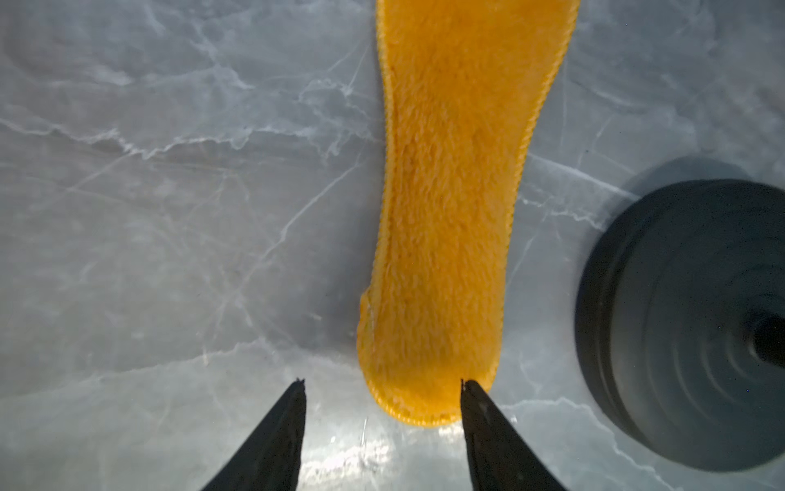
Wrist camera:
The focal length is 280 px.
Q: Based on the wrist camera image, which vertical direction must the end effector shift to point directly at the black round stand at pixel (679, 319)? To aim directly at the black round stand, the end effector must shift, in its own camera frame, up.
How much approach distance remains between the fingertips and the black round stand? The fingertips would come level with the black round stand after a forward move of 0.9 in.
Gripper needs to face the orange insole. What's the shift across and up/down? Getting the TCP in line with the orange insole takes 0.9 in right and 2.2 in up.
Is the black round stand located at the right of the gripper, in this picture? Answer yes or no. yes
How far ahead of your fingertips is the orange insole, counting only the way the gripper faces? Ignoring sideways offset, the orange insole is ahead of the fingertips along the tool axis by 1.6 in.
